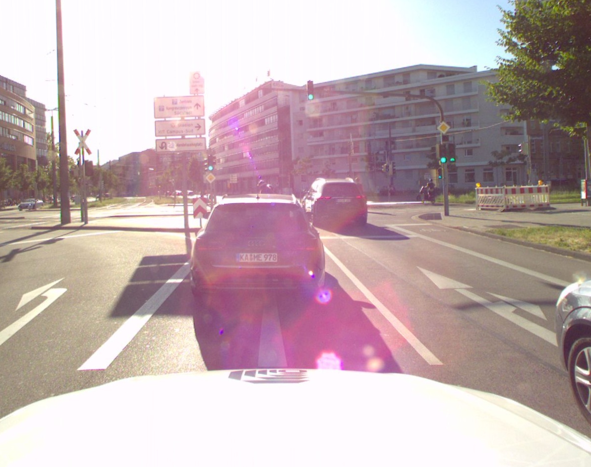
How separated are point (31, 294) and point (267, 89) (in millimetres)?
14818

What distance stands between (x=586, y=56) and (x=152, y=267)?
439 inches

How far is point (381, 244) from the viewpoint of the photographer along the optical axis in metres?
12.5

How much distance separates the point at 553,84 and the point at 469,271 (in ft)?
16.0

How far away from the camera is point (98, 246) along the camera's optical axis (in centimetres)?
1329

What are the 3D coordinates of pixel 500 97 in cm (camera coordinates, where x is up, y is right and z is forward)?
(342, 511, 1228)

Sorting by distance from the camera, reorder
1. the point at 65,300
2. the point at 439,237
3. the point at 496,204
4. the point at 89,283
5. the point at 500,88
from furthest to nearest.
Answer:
the point at 496,204
the point at 439,237
the point at 500,88
the point at 89,283
the point at 65,300

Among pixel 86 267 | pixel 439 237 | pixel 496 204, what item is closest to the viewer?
pixel 86 267

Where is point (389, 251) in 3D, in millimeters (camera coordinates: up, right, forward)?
(-365, 2075, 11225)

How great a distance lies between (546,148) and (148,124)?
79.0 m

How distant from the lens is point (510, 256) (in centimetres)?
1053

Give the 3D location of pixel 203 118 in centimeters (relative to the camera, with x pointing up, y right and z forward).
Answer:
(455, -372, 1853)

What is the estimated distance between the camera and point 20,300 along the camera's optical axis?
276 inches

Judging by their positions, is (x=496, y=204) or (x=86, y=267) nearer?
(x=86, y=267)

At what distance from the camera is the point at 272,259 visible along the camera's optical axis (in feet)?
19.9

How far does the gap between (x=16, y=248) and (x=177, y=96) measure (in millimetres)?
8014

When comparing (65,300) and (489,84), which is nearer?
(65,300)

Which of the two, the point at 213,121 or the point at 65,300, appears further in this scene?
the point at 213,121

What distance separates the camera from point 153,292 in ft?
23.4

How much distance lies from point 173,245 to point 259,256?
7499mm

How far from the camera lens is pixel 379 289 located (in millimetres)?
7361

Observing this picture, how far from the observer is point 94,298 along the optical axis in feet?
22.9

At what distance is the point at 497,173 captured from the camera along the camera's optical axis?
78178 mm
